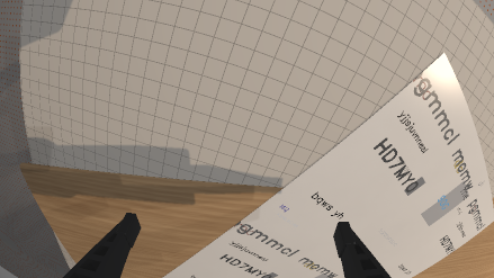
Query: For alignment with the point at column 127, row 25, is a left correction of the hand required?
Result: yes
Query: How far do the fingertips need to slide left or right to match up with the point at column 283, row 10? Use centimeters. Answer in a sentence.
Result: I'd say 2.2 cm to the right.
Query: What is the depth gap between the gripper fingertips and the sheet of paper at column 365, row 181, along the approach direction only? Use centimeters. Tell me briefly.
Result: Still 3.4 cm.
Query: Which way should I jog the tool to line it up with the sheet of paper, left or right? Answer in a sentence.
Result: I'm going with right.
Query: Forward distance along the gripper's axis, fingertips to the point at column 283, row 10? Use centimeters. Tell me briefly.
Result: 3.1 cm in the pointing direction.
Query: how far ahead of the gripper tips is the point at column 123, row 54 along its axis
Use centimeters. Tell me briefly.
Result: 3.2 cm in the pointing direction.
Query: L/R offset to the point at column 123, row 54 from the tips? Use centimeters. Tell me briefly.
Result: Close to 5.6 cm to the left.
